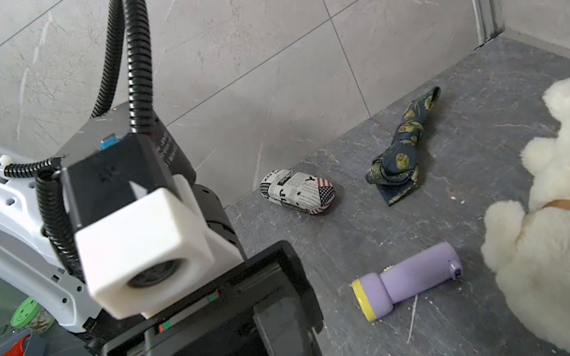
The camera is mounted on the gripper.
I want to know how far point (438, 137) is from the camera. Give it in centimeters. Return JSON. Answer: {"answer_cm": 57.9}
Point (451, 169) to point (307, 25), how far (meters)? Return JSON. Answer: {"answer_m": 0.354}
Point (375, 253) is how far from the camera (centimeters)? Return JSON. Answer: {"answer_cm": 49.5}
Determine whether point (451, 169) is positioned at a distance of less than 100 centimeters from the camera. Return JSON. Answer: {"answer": true}
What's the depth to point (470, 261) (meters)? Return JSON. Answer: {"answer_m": 0.421}
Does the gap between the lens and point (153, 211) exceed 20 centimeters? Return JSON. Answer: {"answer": false}
